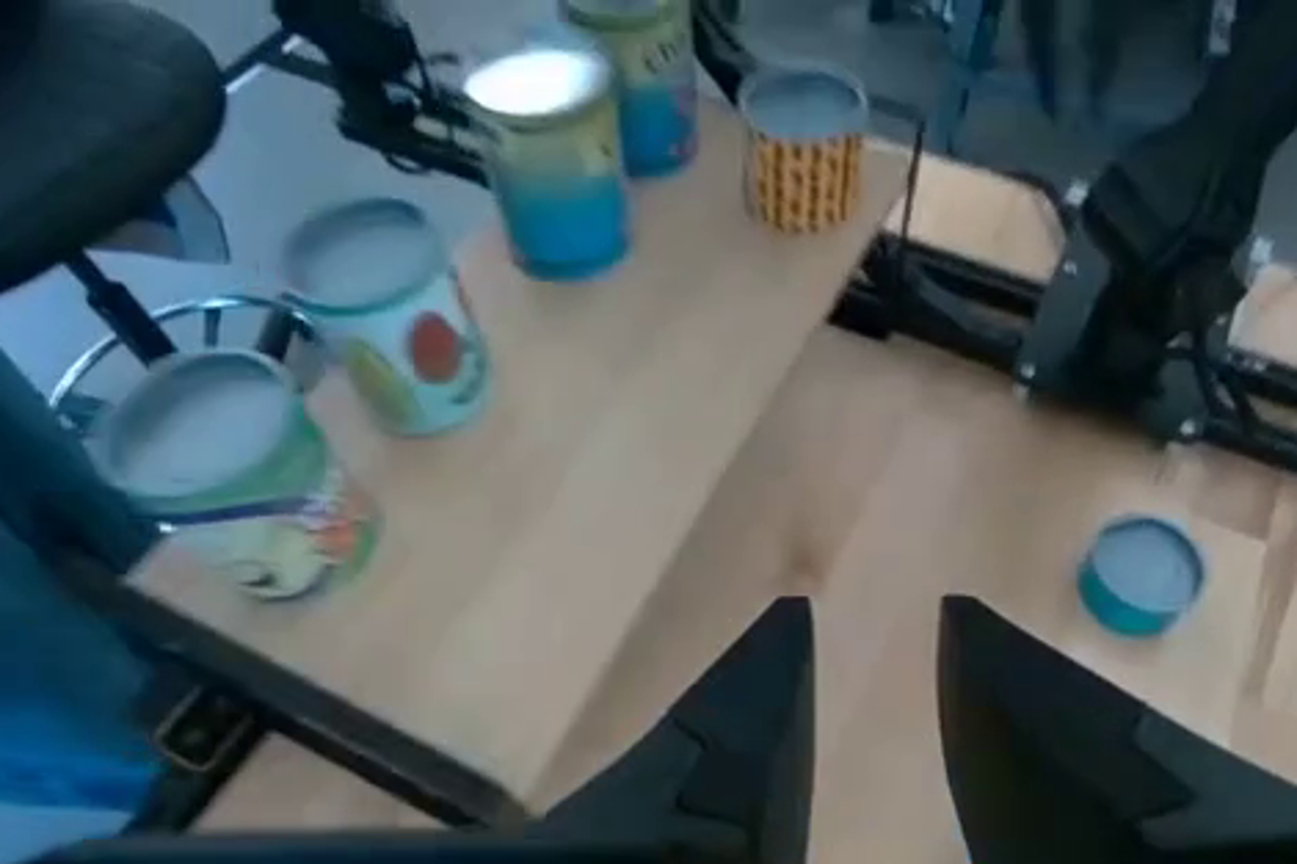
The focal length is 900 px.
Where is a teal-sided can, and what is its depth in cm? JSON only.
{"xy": [542, 92], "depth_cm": 38.6}
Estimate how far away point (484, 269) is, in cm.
46.0
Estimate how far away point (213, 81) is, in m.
0.96
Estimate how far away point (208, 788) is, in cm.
45.7
